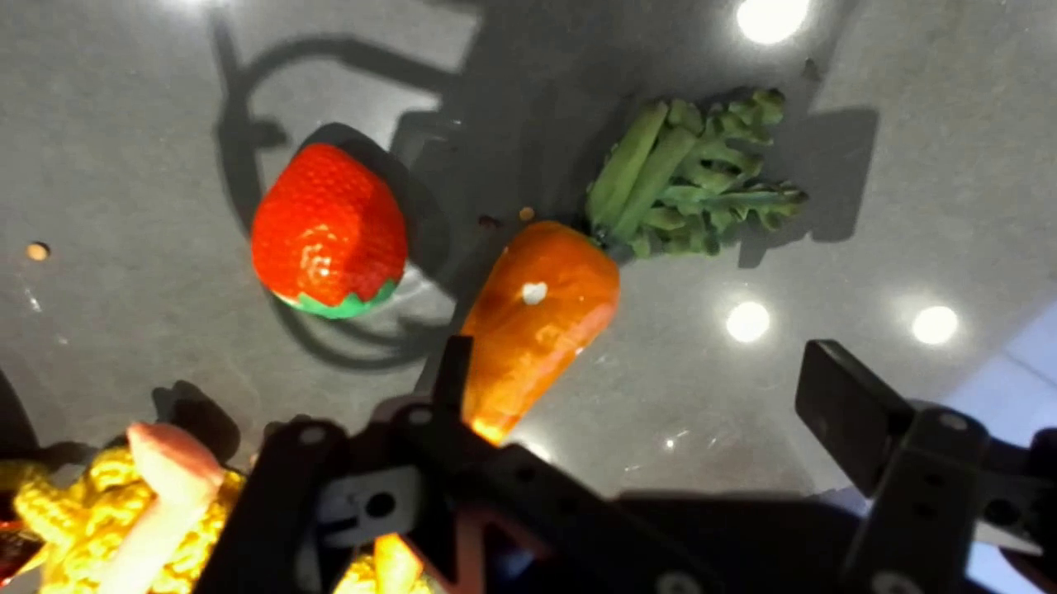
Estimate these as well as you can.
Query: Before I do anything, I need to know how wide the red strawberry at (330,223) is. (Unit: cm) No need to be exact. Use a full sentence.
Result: The span of the red strawberry at (330,223) from edge to edge is 4 centimetres.
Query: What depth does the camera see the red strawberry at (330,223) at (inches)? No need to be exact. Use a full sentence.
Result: From where the picture was taken, the red strawberry at (330,223) is about 7 inches away.
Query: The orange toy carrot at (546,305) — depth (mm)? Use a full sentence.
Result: The orange toy carrot at (546,305) has a depth from the camera of 179 millimetres.
